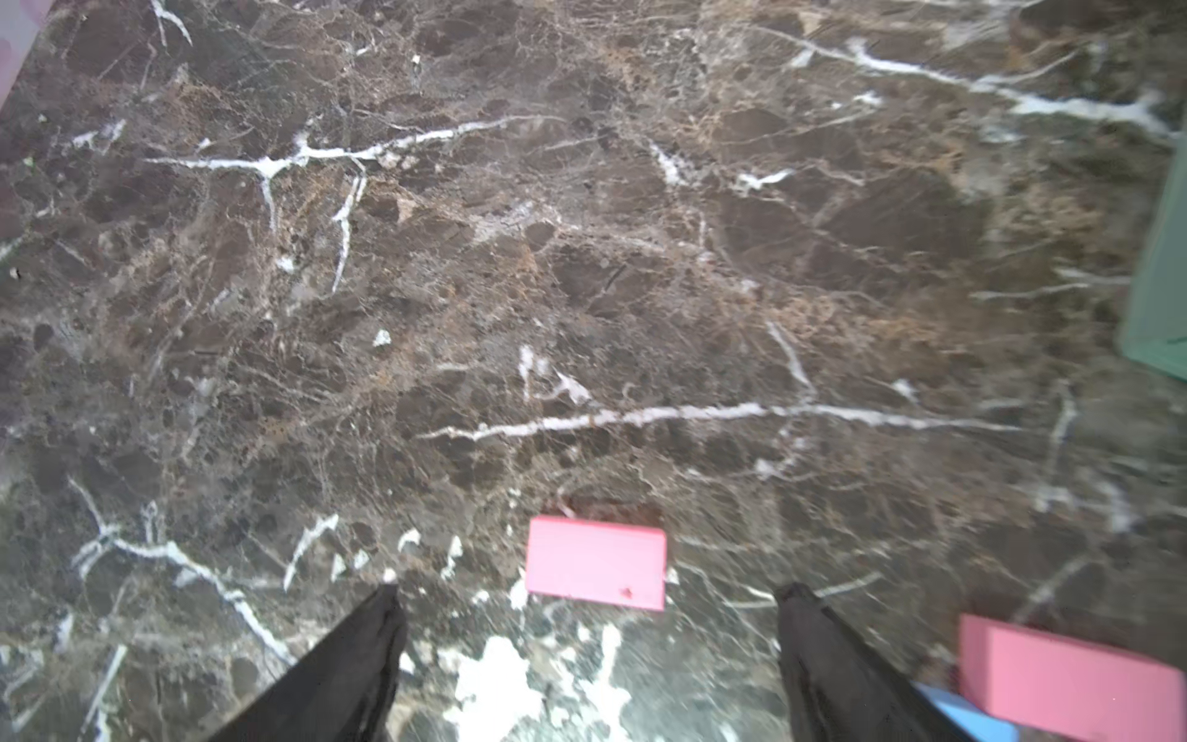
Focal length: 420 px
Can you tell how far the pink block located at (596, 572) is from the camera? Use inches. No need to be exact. 7
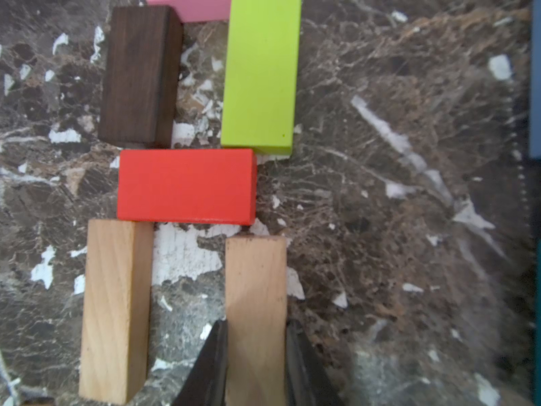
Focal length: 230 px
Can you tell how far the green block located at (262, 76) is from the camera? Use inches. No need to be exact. 4
